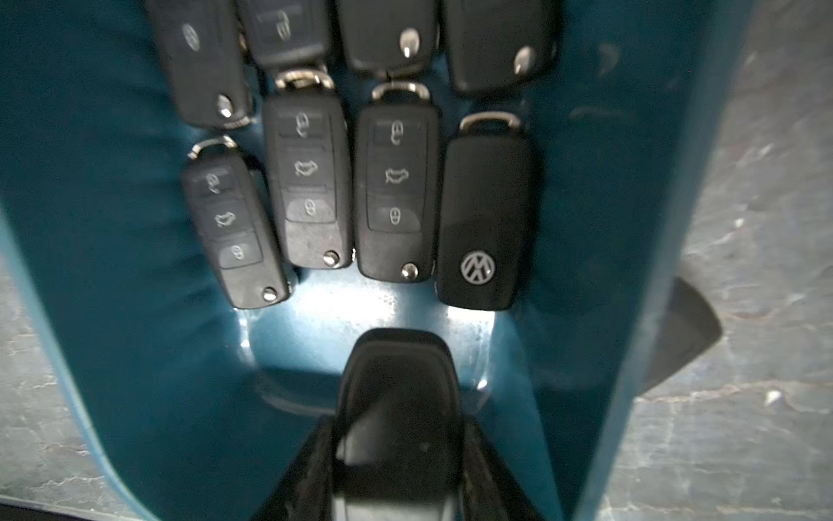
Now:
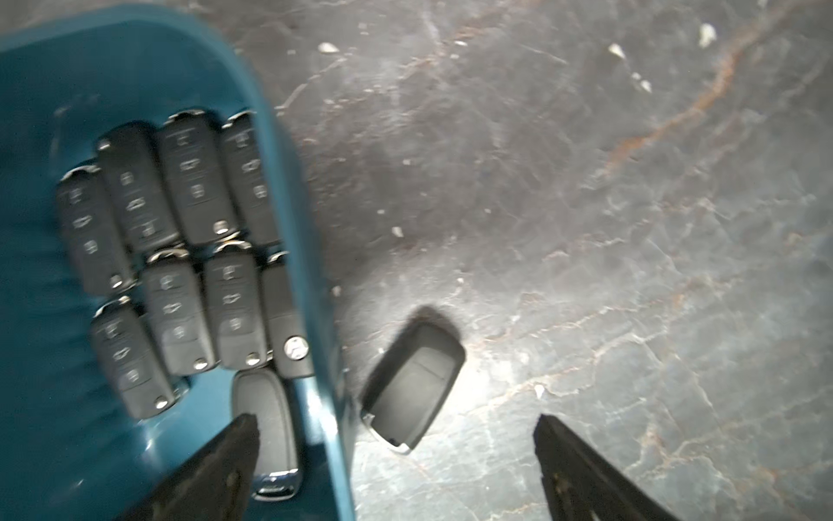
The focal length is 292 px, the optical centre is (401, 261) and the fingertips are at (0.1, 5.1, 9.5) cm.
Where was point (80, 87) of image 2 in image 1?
out of view
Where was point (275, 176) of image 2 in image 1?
out of view
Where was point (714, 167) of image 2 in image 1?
out of view
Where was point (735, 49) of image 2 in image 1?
out of view
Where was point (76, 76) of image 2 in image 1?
out of view
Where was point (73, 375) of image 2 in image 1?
[163, 233]
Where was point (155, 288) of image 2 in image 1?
[285, 130]
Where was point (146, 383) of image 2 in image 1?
[253, 266]
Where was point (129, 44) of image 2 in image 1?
out of view
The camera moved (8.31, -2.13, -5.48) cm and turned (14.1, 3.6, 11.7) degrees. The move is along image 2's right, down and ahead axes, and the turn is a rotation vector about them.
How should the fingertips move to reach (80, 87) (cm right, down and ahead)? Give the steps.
In image 1: out of view, so can't triangulate
Estimated depth: about 12.8 cm
Right of the camera: about -14.1 cm
Down from the camera: about -7.1 cm
From the fingertips = (right, down, depth) - fingertips = (-14.1, -7.1, 12.8) - (0.1, 5.1, 9.5) = (-14.2, -12.2, 3.3) cm
Would the fingertips close on that exact spot? no
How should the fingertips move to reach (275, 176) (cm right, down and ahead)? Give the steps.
In image 1: out of view, so can't triangulate
Estimated depth: about 10.9 cm
Right of the camera: about -4.7 cm
Down from the camera: about -2.9 cm
From the fingertips = (right, down, depth) - fingertips = (-4.7, -2.9, 10.9) - (0.1, 5.1, 9.5) = (-4.8, -8.0, 1.4) cm
Would the fingertips close on that exact spot? no
